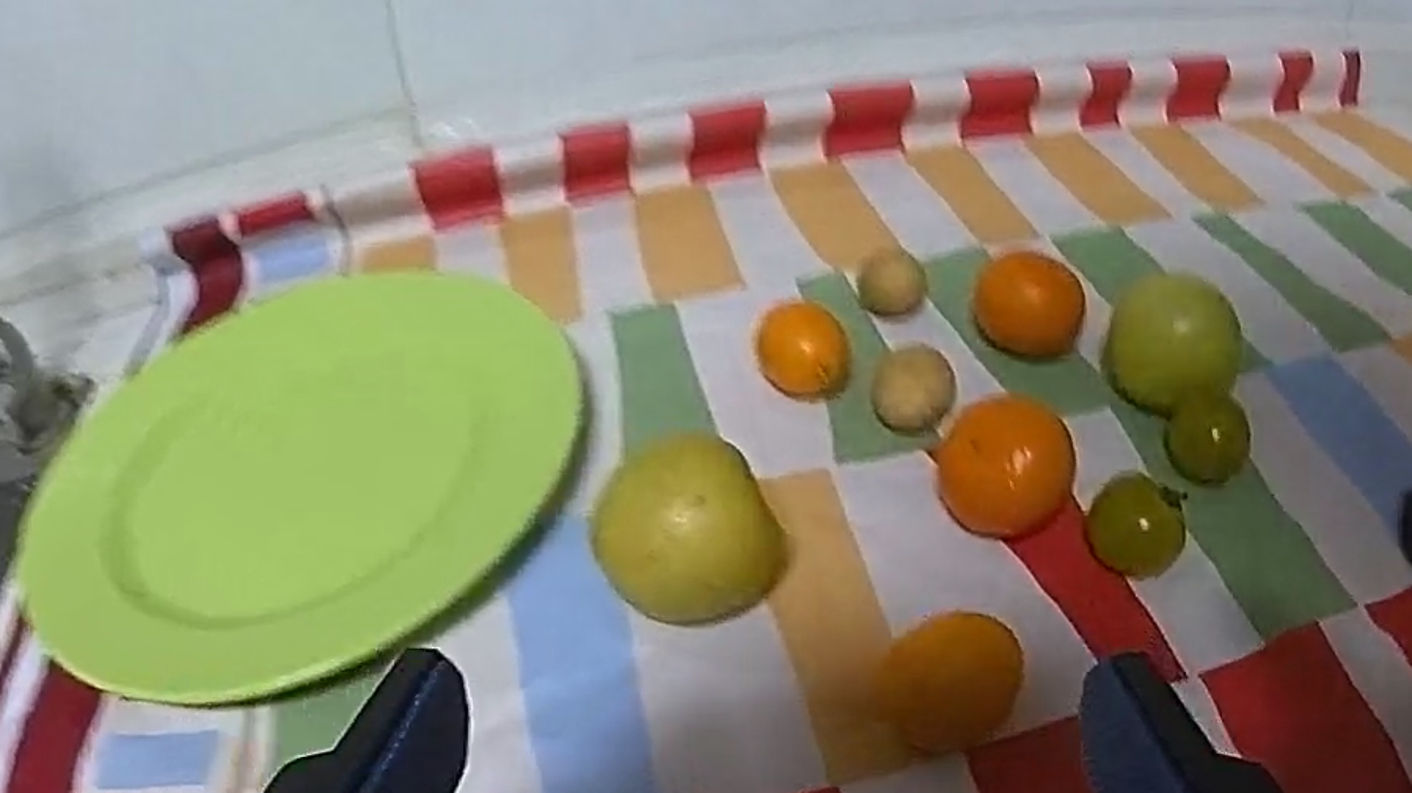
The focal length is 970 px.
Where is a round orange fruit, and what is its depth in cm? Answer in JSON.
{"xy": [804, 350], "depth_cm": 32.7}
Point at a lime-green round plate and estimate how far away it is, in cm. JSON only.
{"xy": [308, 478], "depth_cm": 31.6}
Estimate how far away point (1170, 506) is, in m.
0.26
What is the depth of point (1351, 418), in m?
0.31
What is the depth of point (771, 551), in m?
0.25
